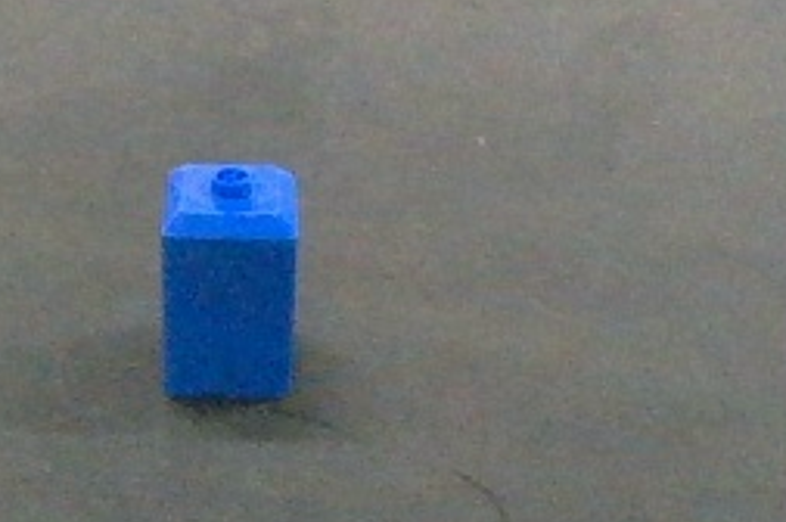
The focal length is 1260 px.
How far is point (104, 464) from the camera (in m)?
0.420
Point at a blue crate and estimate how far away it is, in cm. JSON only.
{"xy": [228, 212], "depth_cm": 42.1}
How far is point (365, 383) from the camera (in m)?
0.464
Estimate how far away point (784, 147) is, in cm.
66.7
